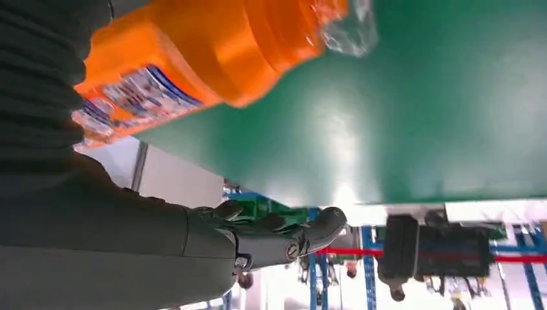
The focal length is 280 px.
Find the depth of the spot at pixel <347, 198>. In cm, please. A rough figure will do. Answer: It's about 72 cm away.
